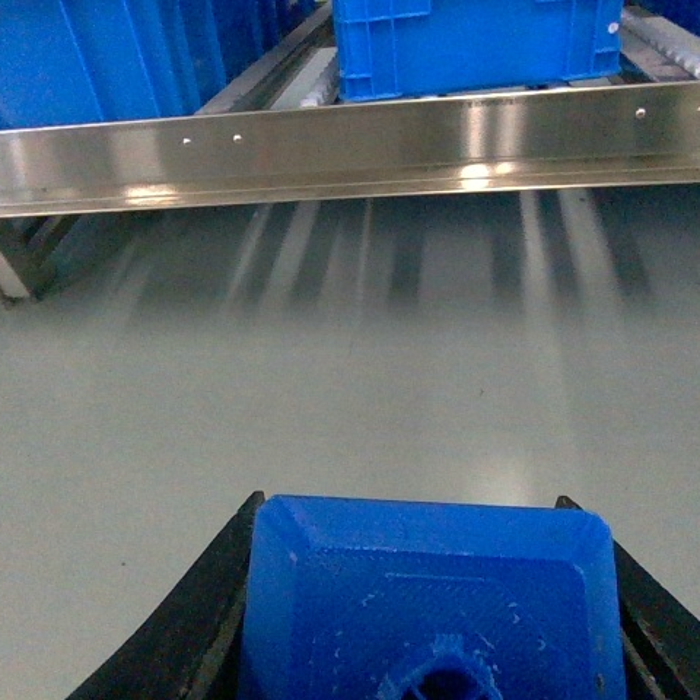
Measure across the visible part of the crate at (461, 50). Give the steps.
Physical size ~ 30.3 cm
Edges: (339, 50), (619, 50)
Apparent size = 619 - 339 = 280 px
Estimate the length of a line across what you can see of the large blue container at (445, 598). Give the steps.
Physical size ~ 4.3 cm
Edges: (248, 598), (616, 598)
Apparent size = 616 - 248 = 368 px
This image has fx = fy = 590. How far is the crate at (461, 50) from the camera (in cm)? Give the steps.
Distance from the camera = focal length * physical size / apparent size = 590 * 30.3 / 280 = 63.8 cm
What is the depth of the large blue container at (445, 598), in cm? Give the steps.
Distance from the camera = focal length * physical size / apparent size = 590 * 4.3 / 368 = 6.9 cm
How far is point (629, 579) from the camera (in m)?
0.072
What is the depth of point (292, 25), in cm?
113.1
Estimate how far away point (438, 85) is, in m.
0.656
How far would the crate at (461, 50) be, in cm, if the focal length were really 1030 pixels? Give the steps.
Distance from the camera = focal length * physical size / apparent size = 1030 * 30.3 / 280 = 111.5 cm
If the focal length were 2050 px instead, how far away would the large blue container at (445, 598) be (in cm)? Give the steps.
Distance from the camera = focal length * physical size / apparent size = 2050 * 4.3 / 368 = 24.0 cm
